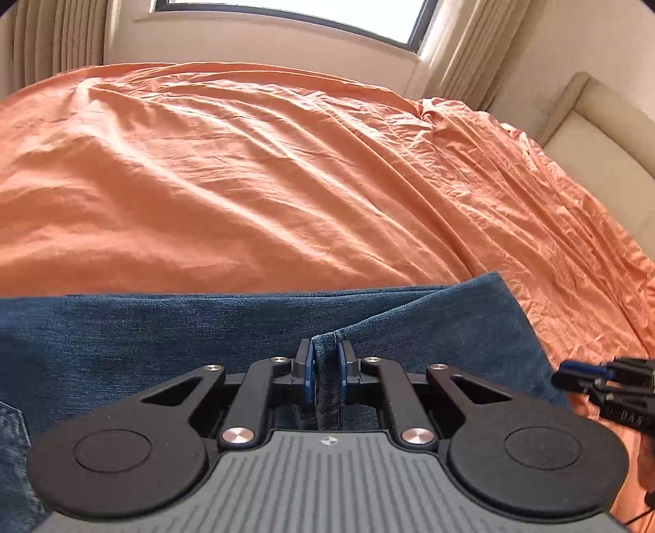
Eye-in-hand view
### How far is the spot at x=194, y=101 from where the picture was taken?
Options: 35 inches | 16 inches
16 inches

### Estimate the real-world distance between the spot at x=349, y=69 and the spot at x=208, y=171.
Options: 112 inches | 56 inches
56 inches

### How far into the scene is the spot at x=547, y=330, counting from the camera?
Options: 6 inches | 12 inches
12 inches

